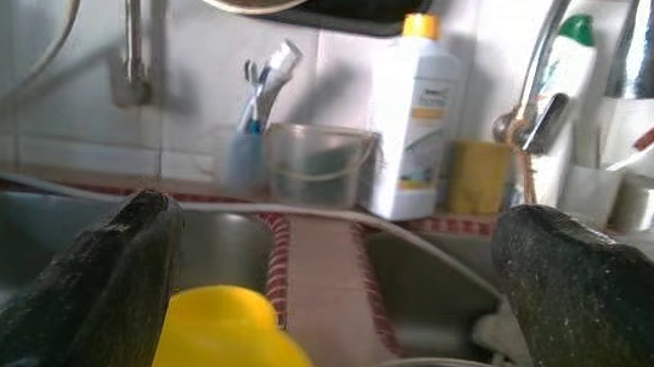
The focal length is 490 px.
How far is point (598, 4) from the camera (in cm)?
57.8
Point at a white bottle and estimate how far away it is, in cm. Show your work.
Position in the image: (415, 72)
Edge pixels: (390, 219), (426, 15)
Size in pixels = √((426 - 390)² + (219 - 15)²) = 207 px
Real size ≈ 22.3 cm
Distance from the camera = focal length × real size / size in pixels = 490 × 22.3 / 207 = 52.8 cm
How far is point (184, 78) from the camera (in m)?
0.607
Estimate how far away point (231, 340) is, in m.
0.216
